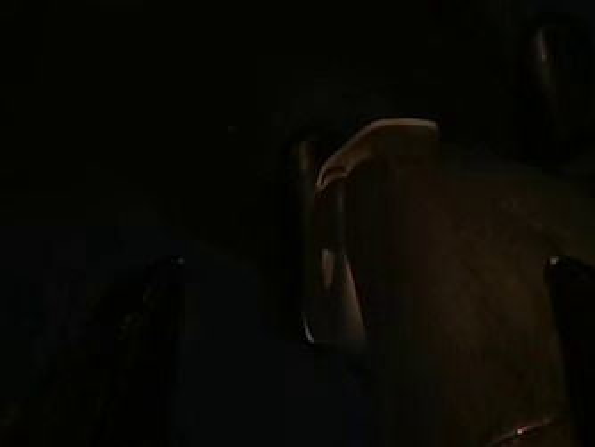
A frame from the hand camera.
Q: How far from the camera would you say pixel (200, 421) is? Report lengths in cm. Round it. Reply in plain English.
A: 60 centimeters, roughly.
Q: How far is pixel (57, 394) from me, looking through this camera? Report lengths in cm. Round it. Reply in plain English.
A: Roughly 7 centimeters.
Q: How far does pixel (588, 24) lie from the point of view of this shot? Report lengths in cm. Round it. Reply in plain English.
A: 61 centimeters from the camera.
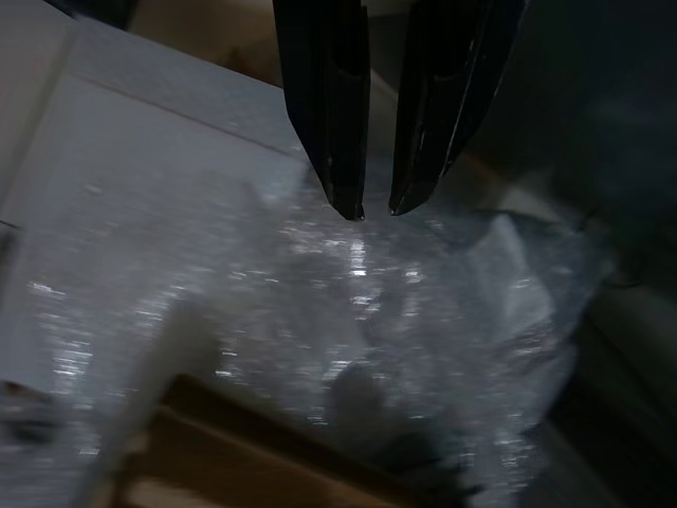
Q: How far from the camera would you say pixel (299, 93) is? Report lengths in cm. Round it. Reply in plain English.
A: 7 centimeters, roughly.
Q: How far is pixel (641, 233) from me, looking through this camera? Report lengths in cm. Round it. Reply in plain English.
A: Roughly 88 centimeters.
Q: How far does pixel (101, 80) lie from the point of view of this shot? Report lengths in cm. Round it. Reply in plain English.
A: 31 centimeters from the camera.
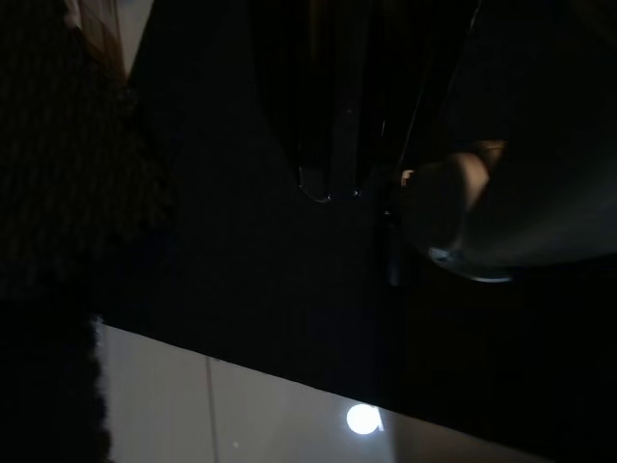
Q: How far from the camera would you say pixel (254, 253) is? Report lengths in cm. Round it. Reply in plain English.
A: 64 centimeters, roughly.
Q: How far is pixel (282, 294) from me, looking through this camera? Report lengths in cm. Round it. Reply in plain English.
A: Roughly 63 centimeters.
Q: How far does pixel (64, 214) lie from the point of view of this shot? Report lengths in cm. Round it. Reply in plain English.
A: 47 centimeters from the camera.
